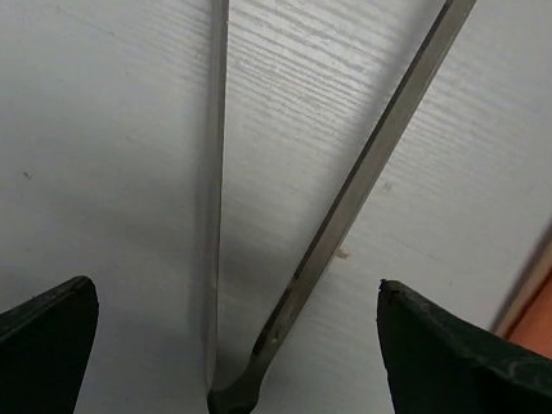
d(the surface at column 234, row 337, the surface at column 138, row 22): 0.118 m
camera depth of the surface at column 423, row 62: 0.183 m
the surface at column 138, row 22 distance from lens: 0.170 m
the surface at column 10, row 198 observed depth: 0.173 m
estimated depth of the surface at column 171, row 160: 0.178 m
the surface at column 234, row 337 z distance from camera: 0.191 m
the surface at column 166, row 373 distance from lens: 0.191 m
